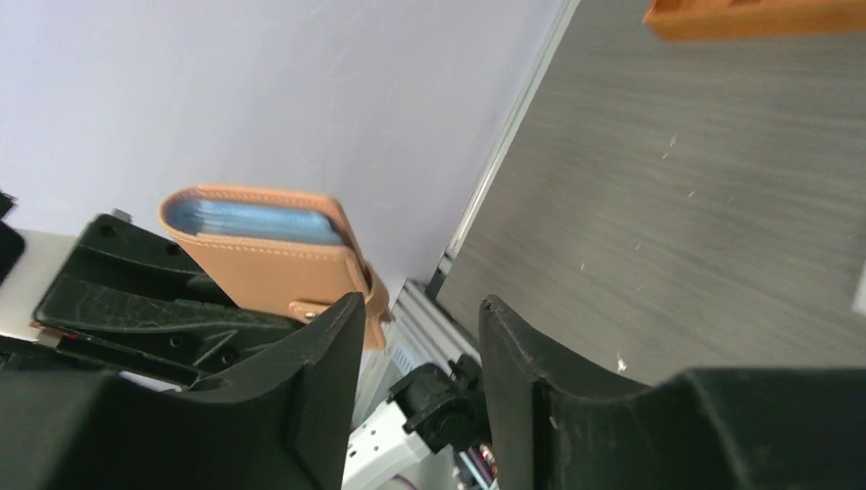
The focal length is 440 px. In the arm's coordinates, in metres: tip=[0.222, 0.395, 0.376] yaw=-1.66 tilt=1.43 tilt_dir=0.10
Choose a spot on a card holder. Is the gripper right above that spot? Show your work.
Card holder: at (281, 257)
Spot straight below the gripper: (778, 397)
Error right in the image ≈ -0.037 m
Error up in the image ≈ 0.021 m
Image right, in the arm's axes = (cos(yaw), sin(yaw)) = (cos(-1.66), sin(-1.66)) = (-0.089, -0.996)
Image up, in the arm's axes = (-sin(yaw), cos(yaw)) = (0.996, -0.089)
Move = error right × image right + error up × image up = -0.037 × (-0.089, -0.996) + 0.021 × (0.996, -0.089) = (0.024, 0.035) m
Target = tip + move = (0.222, 0.395) + (0.024, 0.035) = (0.246, 0.430) m
Length of the move = √(0.024² + 0.035²) = 0.042 m
Lined up (within 0.02 m)? 0.042 ≥ 0.02, so no
